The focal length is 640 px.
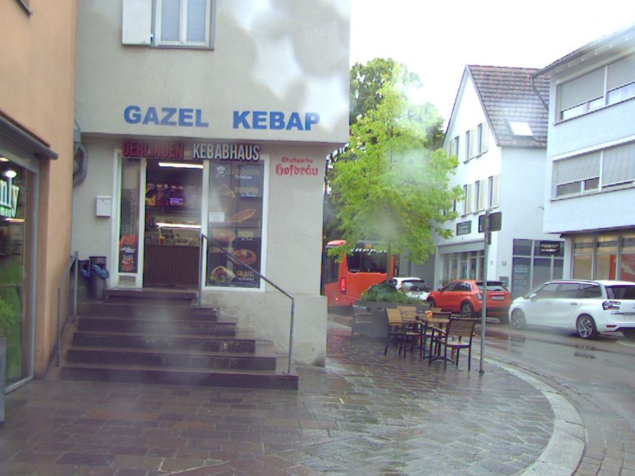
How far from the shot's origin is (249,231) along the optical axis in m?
10.4

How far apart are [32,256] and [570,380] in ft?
27.5

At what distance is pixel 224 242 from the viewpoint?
405 inches

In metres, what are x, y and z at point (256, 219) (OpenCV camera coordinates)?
(-1.01, -0.28, 10.43)

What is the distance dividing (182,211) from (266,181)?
22.2ft

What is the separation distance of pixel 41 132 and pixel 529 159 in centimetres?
2587

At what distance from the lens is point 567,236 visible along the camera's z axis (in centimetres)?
2576

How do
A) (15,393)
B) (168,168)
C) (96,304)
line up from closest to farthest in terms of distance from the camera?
(15,393), (96,304), (168,168)

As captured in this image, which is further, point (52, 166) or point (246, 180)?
point (246, 180)

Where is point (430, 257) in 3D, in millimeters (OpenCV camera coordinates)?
(6820, 1211, 41003)

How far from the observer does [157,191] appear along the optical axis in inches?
556

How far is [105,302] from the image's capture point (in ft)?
28.9

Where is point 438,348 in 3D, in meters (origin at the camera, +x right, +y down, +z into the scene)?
(2.41, 2.16, 13.31)

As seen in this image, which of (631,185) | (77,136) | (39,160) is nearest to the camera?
(39,160)

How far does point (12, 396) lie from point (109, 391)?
117 centimetres

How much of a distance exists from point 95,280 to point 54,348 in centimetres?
184

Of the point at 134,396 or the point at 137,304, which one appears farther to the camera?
the point at 137,304

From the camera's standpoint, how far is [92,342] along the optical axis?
8260 millimetres

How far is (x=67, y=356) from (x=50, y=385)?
46 centimetres

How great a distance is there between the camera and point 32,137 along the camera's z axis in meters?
7.54

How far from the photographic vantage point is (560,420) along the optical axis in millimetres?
7356

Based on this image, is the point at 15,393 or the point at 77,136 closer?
the point at 15,393

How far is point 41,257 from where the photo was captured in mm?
7714
